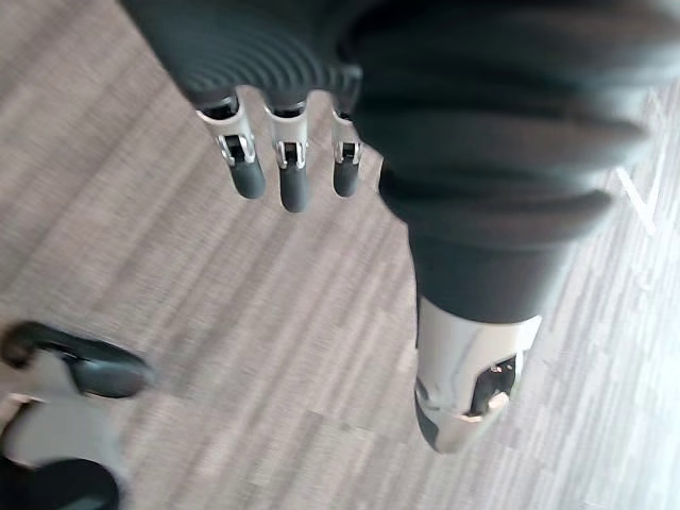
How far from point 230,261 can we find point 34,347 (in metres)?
0.29

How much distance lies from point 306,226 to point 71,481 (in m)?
0.49

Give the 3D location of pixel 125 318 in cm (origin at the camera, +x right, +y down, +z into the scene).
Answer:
(-35.0, 8.6, 50.6)

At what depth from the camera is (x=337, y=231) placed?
0.70 metres

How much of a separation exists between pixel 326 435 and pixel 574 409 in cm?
106.3

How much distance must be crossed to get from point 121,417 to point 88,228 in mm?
299

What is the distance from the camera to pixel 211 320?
1.872 feet

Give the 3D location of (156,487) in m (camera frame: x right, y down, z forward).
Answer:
(-0.323, 0.377, 0.539)

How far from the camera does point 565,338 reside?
1.17 m

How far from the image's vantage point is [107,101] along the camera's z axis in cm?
48.3

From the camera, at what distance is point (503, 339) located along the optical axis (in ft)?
0.24

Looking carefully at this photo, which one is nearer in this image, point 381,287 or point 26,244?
point 26,244

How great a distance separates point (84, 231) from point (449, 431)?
0.57 metres

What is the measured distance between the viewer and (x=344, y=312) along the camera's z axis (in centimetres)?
71.3

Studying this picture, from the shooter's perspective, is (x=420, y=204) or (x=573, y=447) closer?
(x=420, y=204)

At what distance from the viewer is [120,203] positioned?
1.630ft

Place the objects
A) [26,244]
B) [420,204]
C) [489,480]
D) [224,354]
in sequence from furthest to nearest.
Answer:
[489,480]
[224,354]
[26,244]
[420,204]

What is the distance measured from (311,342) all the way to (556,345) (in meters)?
0.94

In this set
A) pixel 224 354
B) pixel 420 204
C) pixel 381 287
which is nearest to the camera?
pixel 420 204

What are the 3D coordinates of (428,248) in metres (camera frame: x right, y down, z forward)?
(0.016, -0.003, 0.062)

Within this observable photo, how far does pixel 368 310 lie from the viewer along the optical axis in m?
0.74

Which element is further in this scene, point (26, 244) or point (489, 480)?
point (489, 480)

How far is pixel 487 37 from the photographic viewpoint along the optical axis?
4.1 centimetres
